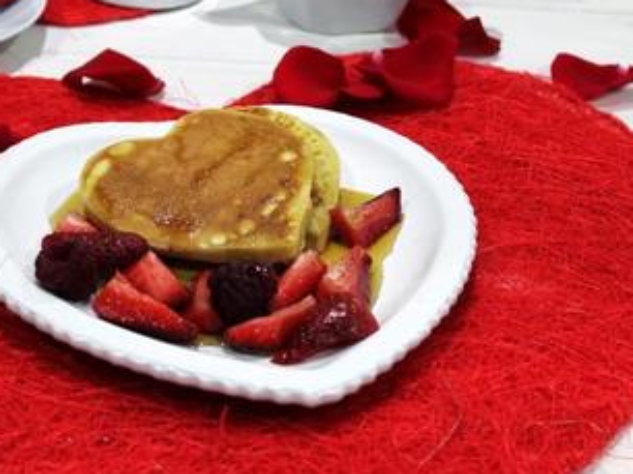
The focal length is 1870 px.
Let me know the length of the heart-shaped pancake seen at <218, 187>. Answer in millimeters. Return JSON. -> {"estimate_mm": 107}
